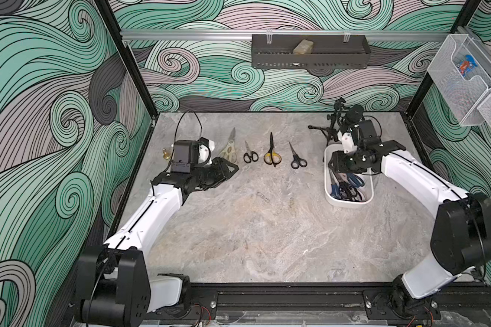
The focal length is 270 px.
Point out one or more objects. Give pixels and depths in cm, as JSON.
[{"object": "small black scissors", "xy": [249, 156], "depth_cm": 108.2}, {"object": "yellow black handled scissors", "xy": [272, 156], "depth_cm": 107.3}, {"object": "black base rail", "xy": [458, 303], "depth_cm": 76.2}, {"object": "beige sponge block", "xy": [304, 46], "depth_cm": 92.7}, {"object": "blue red small packet", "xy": [465, 66], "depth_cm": 85.6}]
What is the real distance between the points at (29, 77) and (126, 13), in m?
0.420
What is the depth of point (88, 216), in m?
0.833
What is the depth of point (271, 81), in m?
1.152
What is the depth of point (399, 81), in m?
1.156
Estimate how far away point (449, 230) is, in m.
0.454
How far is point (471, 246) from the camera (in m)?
0.462
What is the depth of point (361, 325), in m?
0.726
